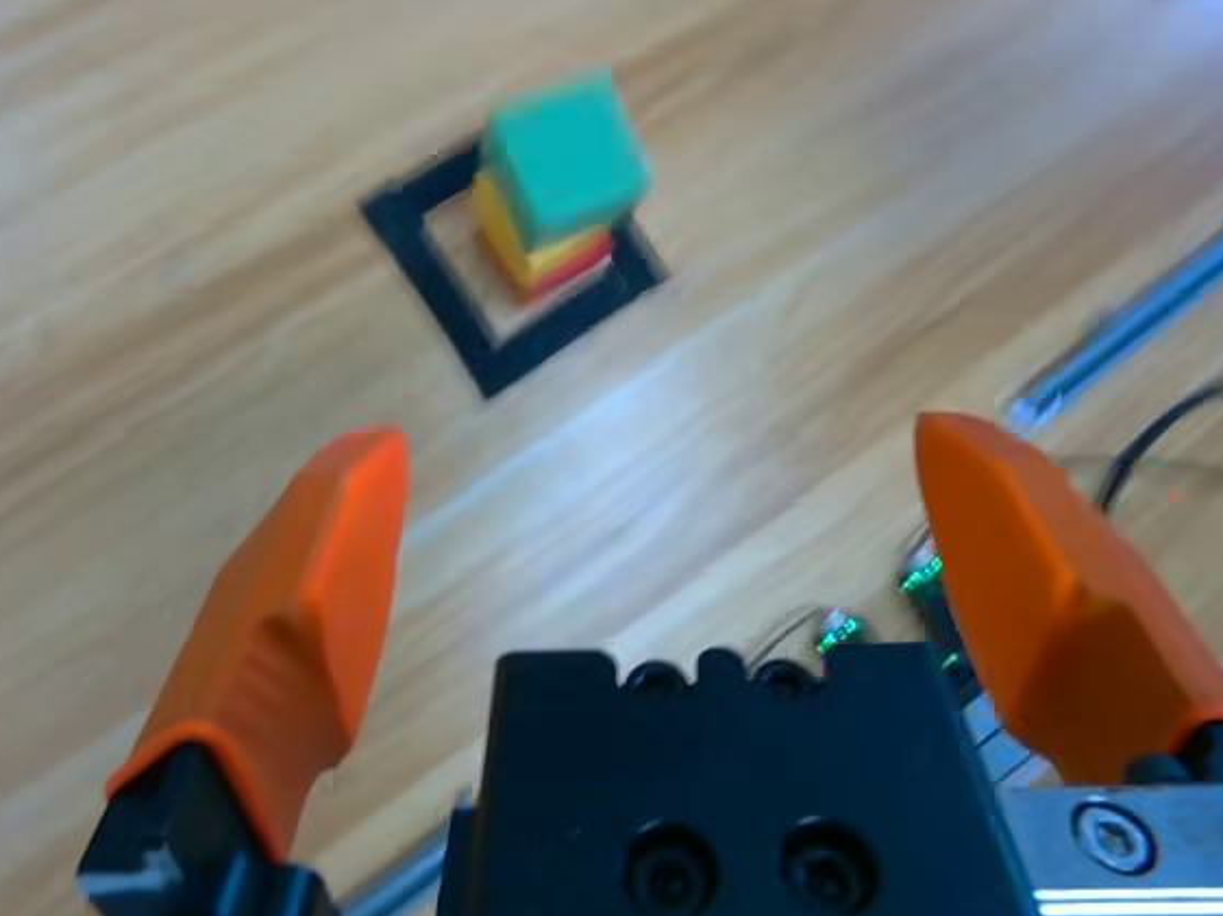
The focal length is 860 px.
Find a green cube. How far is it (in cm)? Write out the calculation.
Location: (560, 149)
Edges: (501, 186), (635, 133)
Apparent size = √((635 − 501)² + (186 − 133)²) = 144 px
Physical size ≈ 4.5 cm
Distance from the camera = focal length × physical size / apparent size = 860 × 4.5 / 144 = 26.9 cm
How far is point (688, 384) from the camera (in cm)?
39.5
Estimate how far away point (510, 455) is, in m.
0.38
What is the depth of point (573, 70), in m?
0.39
